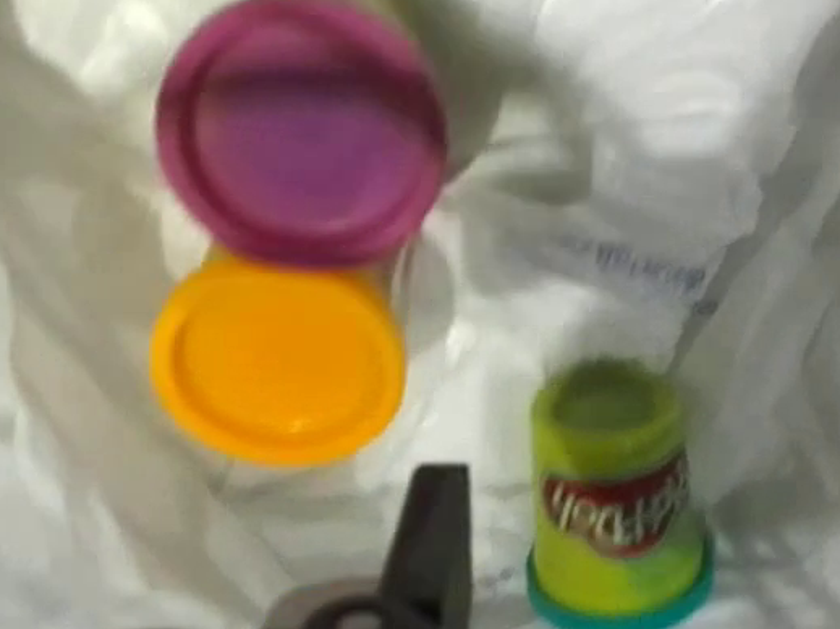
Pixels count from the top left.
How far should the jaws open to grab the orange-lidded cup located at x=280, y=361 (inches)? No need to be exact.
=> 2 inches.
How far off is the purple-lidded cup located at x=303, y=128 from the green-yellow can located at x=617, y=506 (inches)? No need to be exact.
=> 5 inches.
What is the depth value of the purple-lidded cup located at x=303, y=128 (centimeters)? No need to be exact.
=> 21 centimeters.
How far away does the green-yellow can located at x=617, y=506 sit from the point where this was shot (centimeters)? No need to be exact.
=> 29 centimeters.
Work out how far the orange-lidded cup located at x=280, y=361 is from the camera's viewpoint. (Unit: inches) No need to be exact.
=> 9 inches.
